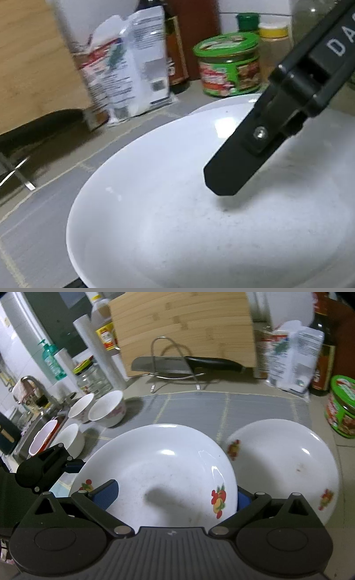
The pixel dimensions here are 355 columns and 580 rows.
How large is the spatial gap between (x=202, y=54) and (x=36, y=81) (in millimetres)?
237

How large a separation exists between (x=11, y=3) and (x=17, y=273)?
339 mm

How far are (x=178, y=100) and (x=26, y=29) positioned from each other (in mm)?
262

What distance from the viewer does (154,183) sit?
20.4 centimetres

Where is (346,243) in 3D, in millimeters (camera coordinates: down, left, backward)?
(44, -78, -132)

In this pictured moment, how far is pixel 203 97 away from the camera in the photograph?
514 mm

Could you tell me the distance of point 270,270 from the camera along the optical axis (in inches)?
5.46

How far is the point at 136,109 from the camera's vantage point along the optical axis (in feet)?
1.609

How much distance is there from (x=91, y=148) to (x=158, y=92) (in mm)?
129

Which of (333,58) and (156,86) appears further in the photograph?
(156,86)

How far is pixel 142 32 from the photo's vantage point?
1.531 ft

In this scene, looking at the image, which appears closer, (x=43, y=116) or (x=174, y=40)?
(x=43, y=116)

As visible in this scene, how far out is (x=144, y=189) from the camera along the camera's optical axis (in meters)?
0.200

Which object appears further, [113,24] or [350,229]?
[113,24]

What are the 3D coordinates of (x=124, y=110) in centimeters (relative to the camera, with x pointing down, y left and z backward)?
(-5.2, 8.1, -48.9)

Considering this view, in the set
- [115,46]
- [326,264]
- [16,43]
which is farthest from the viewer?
[115,46]

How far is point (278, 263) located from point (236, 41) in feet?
1.321

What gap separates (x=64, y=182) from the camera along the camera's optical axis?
0.385 meters

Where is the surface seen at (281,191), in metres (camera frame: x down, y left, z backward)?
(0.026, -0.059, -0.178)

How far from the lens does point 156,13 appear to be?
0.465 metres

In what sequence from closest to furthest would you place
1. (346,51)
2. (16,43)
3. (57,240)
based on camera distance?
(346,51)
(57,240)
(16,43)

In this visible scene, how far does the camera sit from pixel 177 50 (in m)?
0.516

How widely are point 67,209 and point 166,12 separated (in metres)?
0.326
